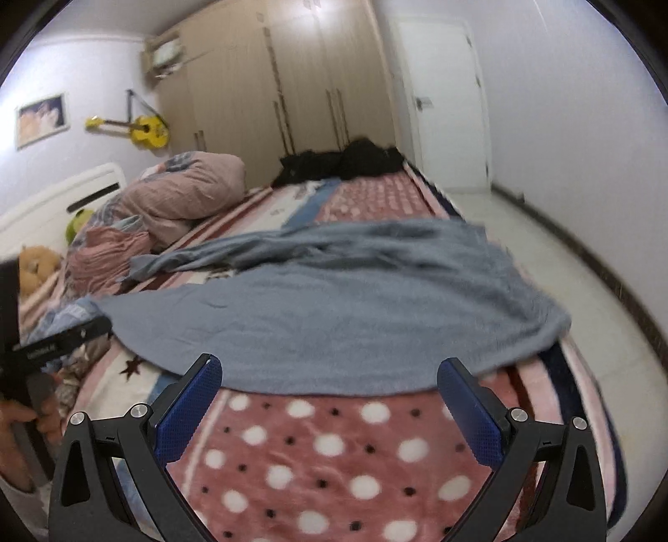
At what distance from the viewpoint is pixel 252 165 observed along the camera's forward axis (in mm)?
2028

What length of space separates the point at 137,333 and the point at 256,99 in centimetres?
212.0

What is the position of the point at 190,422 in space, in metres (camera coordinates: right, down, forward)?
(-0.052, 0.052, 0.076)

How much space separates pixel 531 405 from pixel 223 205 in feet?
3.738

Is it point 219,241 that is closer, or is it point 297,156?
point 219,241

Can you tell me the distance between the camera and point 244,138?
6.181 feet

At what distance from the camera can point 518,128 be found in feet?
4.621

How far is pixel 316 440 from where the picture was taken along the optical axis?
0.164 metres

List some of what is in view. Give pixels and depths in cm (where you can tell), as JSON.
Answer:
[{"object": "rolled pink quilt", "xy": [188, 192], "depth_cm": 84.5}, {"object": "tiled floor", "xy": [564, 292]}, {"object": "blanket", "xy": [334, 459], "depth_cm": 15.0}]

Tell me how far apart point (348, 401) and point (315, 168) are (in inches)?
43.15

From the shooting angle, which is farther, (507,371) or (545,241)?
(545,241)

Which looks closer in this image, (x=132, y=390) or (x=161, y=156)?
(x=132, y=390)

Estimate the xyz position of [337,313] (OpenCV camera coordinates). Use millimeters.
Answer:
(10, 33, 280)

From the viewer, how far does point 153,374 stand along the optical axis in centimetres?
25.3

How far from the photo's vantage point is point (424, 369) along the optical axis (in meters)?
0.194

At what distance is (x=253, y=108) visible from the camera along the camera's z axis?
1724 mm

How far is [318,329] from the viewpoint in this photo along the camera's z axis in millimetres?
267

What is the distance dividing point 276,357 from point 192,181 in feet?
3.045
